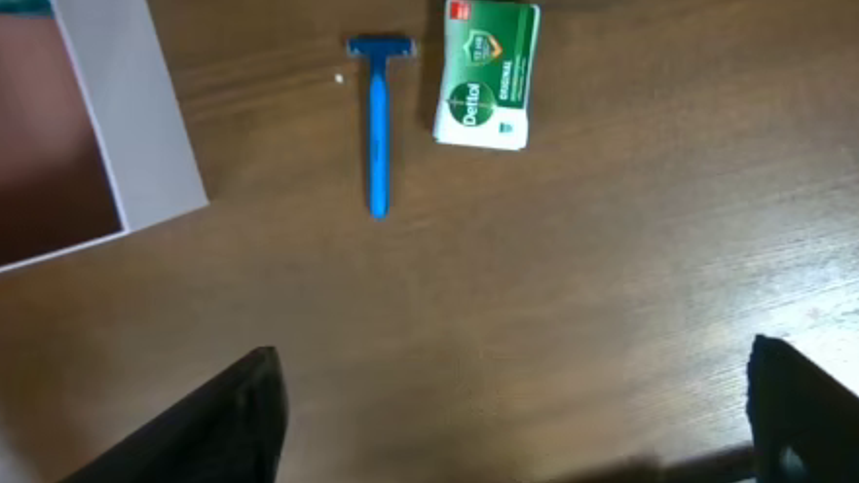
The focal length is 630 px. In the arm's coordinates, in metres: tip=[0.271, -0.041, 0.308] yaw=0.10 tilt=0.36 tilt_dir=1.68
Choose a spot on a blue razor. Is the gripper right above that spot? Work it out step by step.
Blue razor: pixel (374, 47)
Where the gripper would land: (497, 169)
Gap right in the picture ≈ -0.077 m
Gap up in the picture ≈ 0.078 m
Picture right, in the arm's axes = (cos(yaw), sin(yaw)) = (cos(0.10), sin(0.10)) = (0.995, 0.100)
Picture up, in the arm's axes = (-sin(yaw), cos(yaw)) = (-0.100, 0.995)
Move = gap right × picture right + gap up × picture up = -0.077 × (0.995, 0.100) + 0.078 × (-0.100, 0.995) = (-0.084, 0.070) m
New position = tip + move = (0.271, -0.041) + (-0.084, 0.070) = (0.187, 0.029) m
Distance to move = √((-0.084)² + 0.070²) = 0.109 m
Lined up (within 0.02 m)? 0.109 ≥ 0.02, so no
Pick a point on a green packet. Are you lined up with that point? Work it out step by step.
Green packet: pixel (491, 26)
Where the gripper would land: (497, 169)
Gap right in the picture ≈ -0.003 m
Gap up in the picture ≈ 0.089 m
Picture right, in the arm's axes = (cos(yaw), sin(yaw)) = (cos(0.10), sin(0.10)) = (0.995, 0.100)
Picture up, in the arm's axes = (-sin(yaw), cos(yaw)) = (-0.100, 0.995)
Move = gap right × picture right + gap up × picture up = -0.003 × (0.995, 0.100) + 0.089 × (-0.100, 0.995) = (-0.012, 0.088) m
New position = tip + move = (0.271, -0.041) + (-0.012, 0.088) = (0.259, 0.047) m
Distance to move = √((-0.012)² + 0.088²) = 0.089 m
Lined up (within 0.02 m)? 0.089 ≥ 0.02, so no
